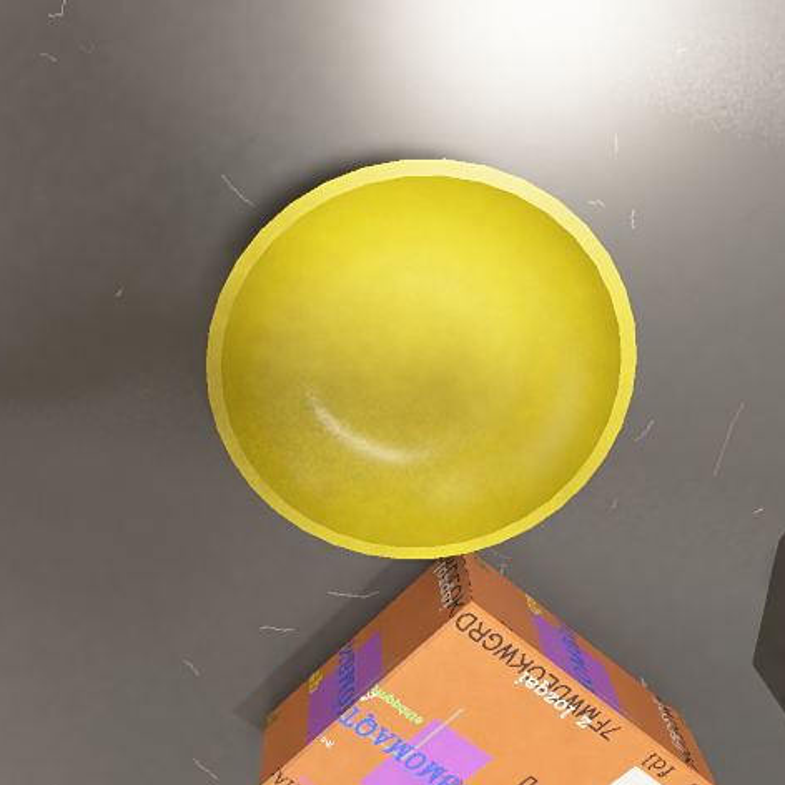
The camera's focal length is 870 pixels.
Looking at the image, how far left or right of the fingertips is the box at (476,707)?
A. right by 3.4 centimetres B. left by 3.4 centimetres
A. right by 3.4 centimetres
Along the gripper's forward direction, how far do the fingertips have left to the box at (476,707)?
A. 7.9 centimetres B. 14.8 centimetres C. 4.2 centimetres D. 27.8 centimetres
A. 7.9 centimetres
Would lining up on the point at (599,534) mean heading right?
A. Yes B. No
A. Yes
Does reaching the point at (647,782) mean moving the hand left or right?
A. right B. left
A. right
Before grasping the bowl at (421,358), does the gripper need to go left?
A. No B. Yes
A. No
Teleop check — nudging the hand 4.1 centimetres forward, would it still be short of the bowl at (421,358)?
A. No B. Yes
B. Yes
